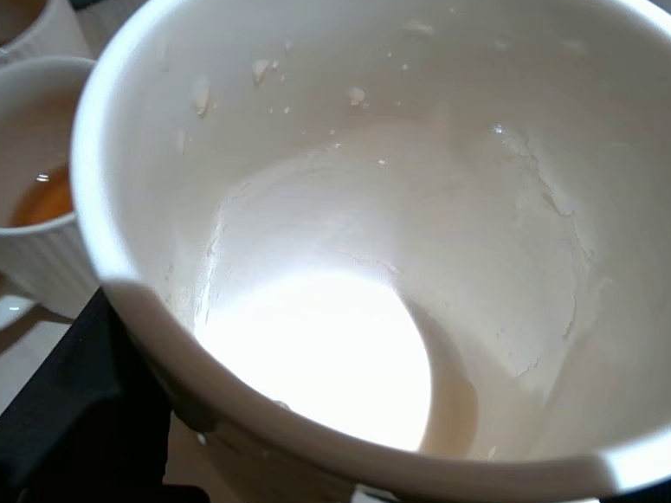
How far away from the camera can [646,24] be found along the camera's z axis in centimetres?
9.6

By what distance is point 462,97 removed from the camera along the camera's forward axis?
0.423 feet

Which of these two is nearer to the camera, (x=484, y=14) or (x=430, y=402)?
(x=484, y=14)

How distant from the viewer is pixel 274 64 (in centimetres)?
11.6

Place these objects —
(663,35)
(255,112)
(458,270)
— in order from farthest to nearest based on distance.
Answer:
(458,270), (255,112), (663,35)

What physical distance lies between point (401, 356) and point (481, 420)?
0.029 meters

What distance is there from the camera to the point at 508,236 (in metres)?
0.142

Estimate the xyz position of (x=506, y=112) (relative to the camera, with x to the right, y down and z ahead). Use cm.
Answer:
(3.8, -3.1, 12.7)

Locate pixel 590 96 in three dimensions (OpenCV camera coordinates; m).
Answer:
(0.050, -0.030, 0.112)

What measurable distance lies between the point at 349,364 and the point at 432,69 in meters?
0.086

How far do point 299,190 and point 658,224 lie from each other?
8.2 centimetres

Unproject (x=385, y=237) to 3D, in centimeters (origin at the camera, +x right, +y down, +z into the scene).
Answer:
(1.4, -0.4, 16.2)

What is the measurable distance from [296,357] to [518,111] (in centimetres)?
9.0

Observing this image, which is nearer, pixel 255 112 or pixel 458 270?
pixel 255 112

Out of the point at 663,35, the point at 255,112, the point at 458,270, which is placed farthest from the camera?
the point at 458,270

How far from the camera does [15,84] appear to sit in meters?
0.261

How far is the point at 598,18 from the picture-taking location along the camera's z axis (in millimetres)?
101

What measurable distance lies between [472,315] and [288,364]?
0.178 ft

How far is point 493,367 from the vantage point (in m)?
0.152

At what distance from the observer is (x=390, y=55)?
4.84 inches

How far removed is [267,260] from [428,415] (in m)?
0.062

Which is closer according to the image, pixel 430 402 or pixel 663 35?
pixel 663 35

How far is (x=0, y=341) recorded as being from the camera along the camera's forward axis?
0.299m
